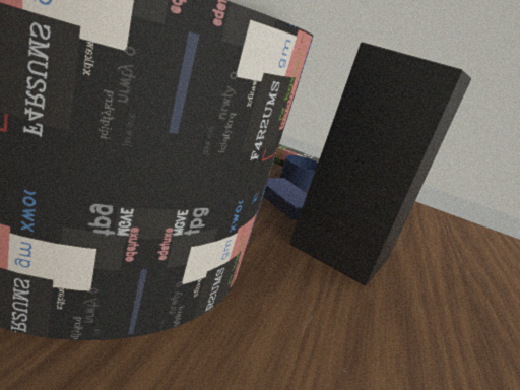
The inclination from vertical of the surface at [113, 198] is 0°.
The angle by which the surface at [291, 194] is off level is 0°.
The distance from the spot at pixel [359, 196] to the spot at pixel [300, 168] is 0.15 meters.
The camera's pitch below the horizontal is 21°.
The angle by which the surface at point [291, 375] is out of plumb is 90°.
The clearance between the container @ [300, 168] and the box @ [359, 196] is 0.08 meters.
